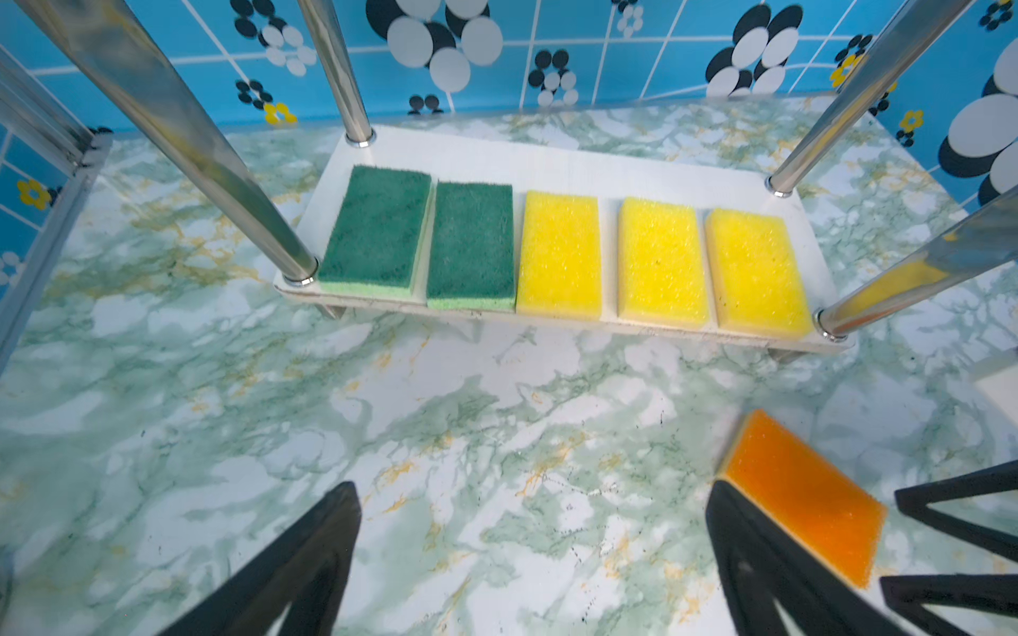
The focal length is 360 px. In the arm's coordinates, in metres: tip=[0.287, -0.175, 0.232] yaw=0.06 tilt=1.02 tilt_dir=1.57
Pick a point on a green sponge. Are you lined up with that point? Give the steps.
Green sponge: at (369, 263)
Going straight down, the gripper lands at: (500, 521)
Error right in the picture ≈ -0.111 m
Error up in the picture ≈ 0.163 m
Picture right, in the arm's axes = (cos(yaw), sin(yaw)) = (cos(0.06), sin(0.06)) = (0.998, 0.060)
Picture up, in the arm's axes = (-sin(yaw), cos(yaw)) = (-0.060, 0.998)
Move = error right * picture right + error up * picture up = -0.111 * (0.998, 0.060) + 0.163 * (-0.060, 0.998) = (-0.121, 0.156) m
Goal = tip + move = (0.287, -0.175) + (-0.121, 0.156) = (0.166, -0.019) m
Length of the move = sqrt((-0.121)^2 + 0.156^2) = 0.197 m
Lined up (within 0.02 m)? 0.197 >= 0.02, so no
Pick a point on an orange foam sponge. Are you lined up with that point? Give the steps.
Orange foam sponge: at (825, 511)
Going straight down, the gripper lands at: (500, 521)
Error right in the picture ≈ 0.259 m
Error up in the picture ≈ 0.002 m
Picture right, in the arm's axes = (cos(yaw), sin(yaw)) = (cos(0.06), sin(0.06)) = (0.998, 0.060)
Picture up, in the arm's axes = (-sin(yaw), cos(yaw)) = (-0.060, 0.998)
Move = error right * picture right + error up * picture up = 0.259 * (0.998, 0.060) + 0.002 * (-0.060, 0.998) = (0.258, 0.018) m
Goal = tip + move = (0.287, -0.175) + (0.258, 0.018) = (0.545, -0.157) m
Length of the move = sqrt(0.258^2 + 0.018^2) = 0.259 m
Lined up (within 0.02 m)? 0.259 >= 0.02, so no
